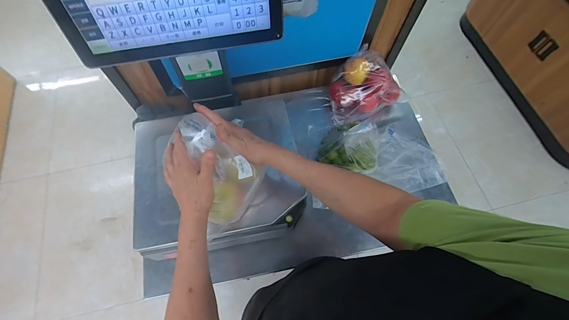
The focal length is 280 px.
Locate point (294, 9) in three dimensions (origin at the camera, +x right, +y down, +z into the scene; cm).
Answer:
(2.2, -33.0, 61.1)

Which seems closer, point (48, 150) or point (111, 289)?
point (111, 289)

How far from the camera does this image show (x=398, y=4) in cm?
66.8

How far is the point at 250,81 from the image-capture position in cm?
80.3

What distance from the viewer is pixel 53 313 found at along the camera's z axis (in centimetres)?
127.4

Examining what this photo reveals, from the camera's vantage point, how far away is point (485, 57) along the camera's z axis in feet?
5.778

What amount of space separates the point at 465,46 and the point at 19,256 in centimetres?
283.6

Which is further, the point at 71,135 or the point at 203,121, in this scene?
the point at 71,135

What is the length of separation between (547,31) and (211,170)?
5.746 feet

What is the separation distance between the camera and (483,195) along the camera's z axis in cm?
159.3

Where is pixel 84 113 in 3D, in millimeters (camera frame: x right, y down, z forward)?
(-1270, -292, 1713)

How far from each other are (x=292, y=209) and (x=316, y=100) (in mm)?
393

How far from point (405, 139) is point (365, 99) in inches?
5.85

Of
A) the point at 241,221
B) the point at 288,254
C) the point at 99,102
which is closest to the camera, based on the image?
the point at 241,221

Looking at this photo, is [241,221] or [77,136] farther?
[77,136]

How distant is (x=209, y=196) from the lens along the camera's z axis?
17.27 inches

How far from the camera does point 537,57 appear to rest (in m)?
1.481

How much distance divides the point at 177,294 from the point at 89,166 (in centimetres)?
157.0

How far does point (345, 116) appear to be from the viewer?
0.798 meters

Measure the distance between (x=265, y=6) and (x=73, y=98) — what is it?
182.6 cm

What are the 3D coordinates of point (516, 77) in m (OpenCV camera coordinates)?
(1.302, -0.466, 1.618)

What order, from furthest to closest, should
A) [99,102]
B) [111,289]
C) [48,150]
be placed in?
[99,102], [48,150], [111,289]

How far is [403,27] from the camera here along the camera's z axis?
725 mm
